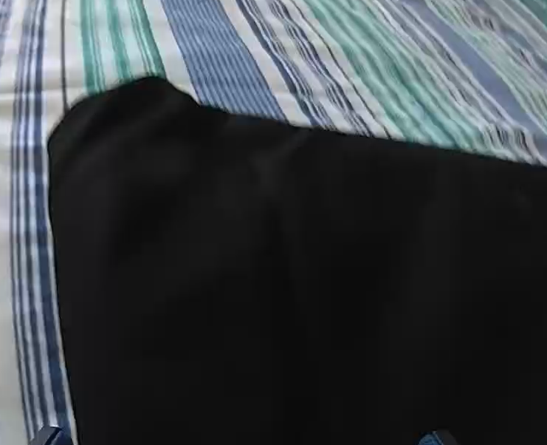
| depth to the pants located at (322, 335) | 17 cm. |
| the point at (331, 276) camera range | 18 cm. |
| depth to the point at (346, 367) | 16 cm. |
